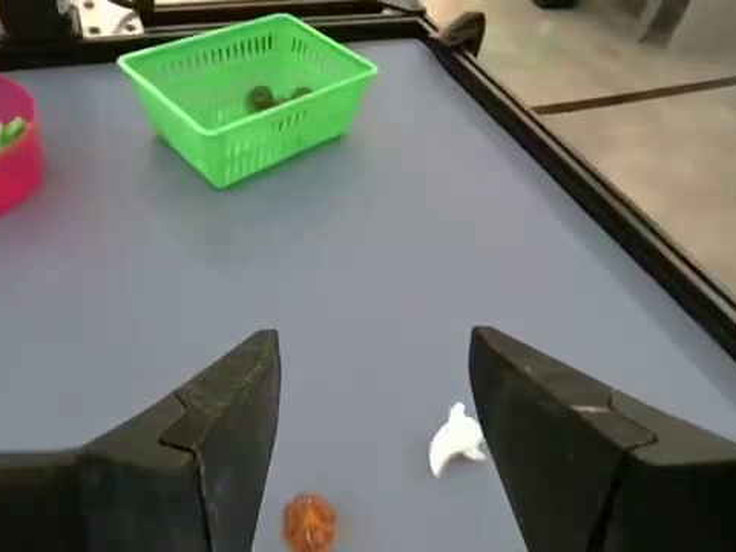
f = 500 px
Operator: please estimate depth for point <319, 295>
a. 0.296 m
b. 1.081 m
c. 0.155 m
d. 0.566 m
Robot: a
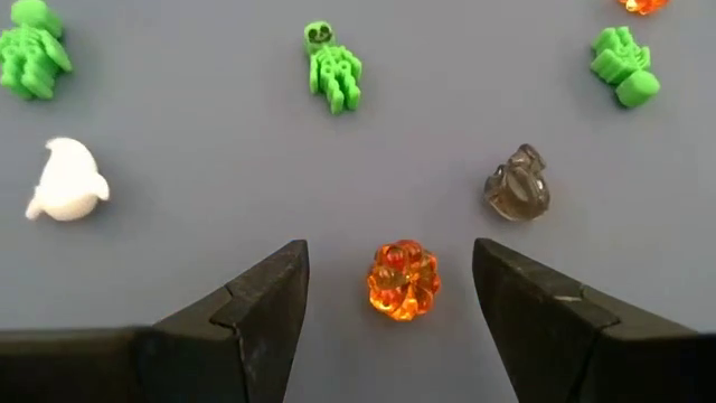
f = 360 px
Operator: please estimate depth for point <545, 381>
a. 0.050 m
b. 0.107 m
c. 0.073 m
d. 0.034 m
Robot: c
